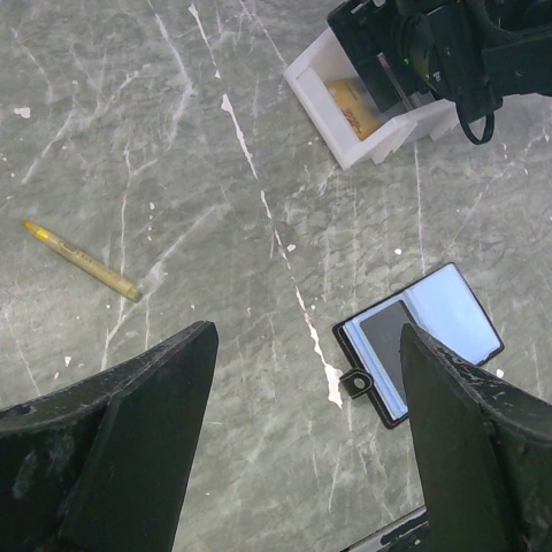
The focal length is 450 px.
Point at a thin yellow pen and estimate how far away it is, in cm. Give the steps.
Pixel: (67, 250)
Opposite edges: (21, 222), (140, 297)
Size in pixels = sqrt((140 - 21)^2 + (297 - 222)^2) = 141 px
Real size ≈ 11.0 cm
Distance = focal length * real size / size in pixels = 450 * 11.0 / 141 = 35.1 cm
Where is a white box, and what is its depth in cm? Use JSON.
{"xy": [322, 63], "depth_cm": 44.8}
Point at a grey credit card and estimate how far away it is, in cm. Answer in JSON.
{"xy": [381, 328], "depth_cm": 41.5}
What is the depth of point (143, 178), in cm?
40.2
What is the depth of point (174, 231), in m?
0.395
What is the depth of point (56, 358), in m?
0.336
